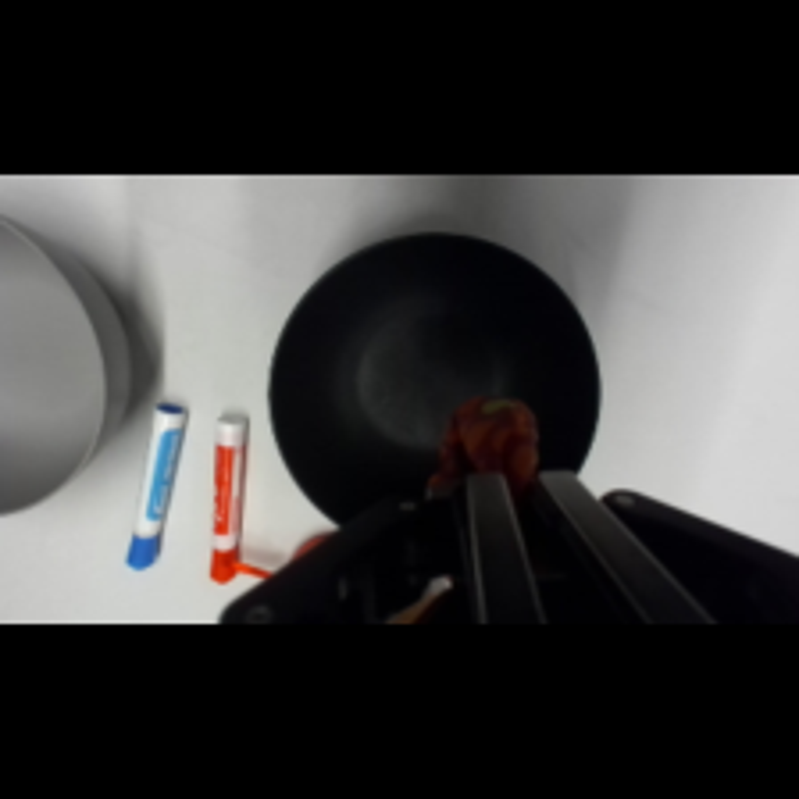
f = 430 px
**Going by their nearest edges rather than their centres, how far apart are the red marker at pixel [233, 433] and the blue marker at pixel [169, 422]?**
22 mm.

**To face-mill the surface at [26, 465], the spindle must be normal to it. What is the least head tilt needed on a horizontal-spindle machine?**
27 degrees.

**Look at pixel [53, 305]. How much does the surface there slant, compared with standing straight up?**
89 degrees.

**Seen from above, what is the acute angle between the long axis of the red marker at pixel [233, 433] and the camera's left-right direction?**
81 degrees.

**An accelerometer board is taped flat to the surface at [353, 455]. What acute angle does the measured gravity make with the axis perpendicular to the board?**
56 degrees.

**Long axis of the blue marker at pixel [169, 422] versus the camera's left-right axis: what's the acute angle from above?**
72 degrees.

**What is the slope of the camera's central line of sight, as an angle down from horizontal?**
78 degrees.

